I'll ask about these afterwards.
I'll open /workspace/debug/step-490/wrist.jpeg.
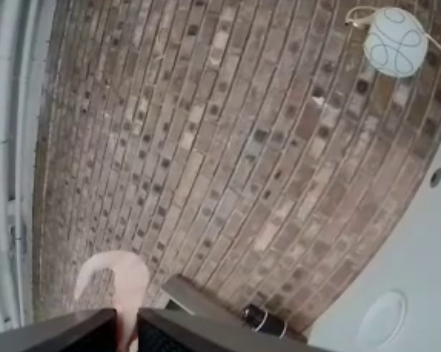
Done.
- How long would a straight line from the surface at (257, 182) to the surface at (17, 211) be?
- Just about 155.5 cm.
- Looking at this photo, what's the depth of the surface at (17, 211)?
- That's 117.6 cm.
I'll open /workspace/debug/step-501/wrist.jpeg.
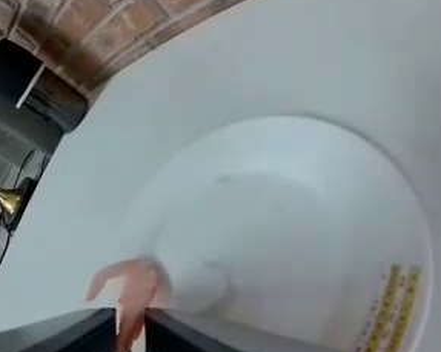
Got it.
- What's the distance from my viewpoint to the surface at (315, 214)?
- The depth is 10.0 cm.
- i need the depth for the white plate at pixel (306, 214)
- Close to 10.2 cm.
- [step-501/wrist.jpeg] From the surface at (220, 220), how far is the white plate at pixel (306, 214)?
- My estimate is 4.0 cm.
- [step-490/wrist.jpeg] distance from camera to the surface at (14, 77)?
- I'd say 91.1 cm.
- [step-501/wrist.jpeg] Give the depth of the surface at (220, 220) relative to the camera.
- It's 11.9 cm away.
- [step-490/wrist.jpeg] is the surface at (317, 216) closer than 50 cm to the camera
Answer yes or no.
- No
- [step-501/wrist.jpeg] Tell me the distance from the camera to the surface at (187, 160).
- Depth: 14.2 cm.
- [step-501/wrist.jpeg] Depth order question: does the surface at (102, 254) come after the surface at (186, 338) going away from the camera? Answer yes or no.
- Yes
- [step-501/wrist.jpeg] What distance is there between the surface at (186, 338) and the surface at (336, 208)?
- They're about 7.6 cm apart.
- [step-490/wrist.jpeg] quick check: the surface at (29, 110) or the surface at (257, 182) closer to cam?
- The surface at (257, 182), I think.
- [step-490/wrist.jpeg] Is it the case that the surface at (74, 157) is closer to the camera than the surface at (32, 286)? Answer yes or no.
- Yes
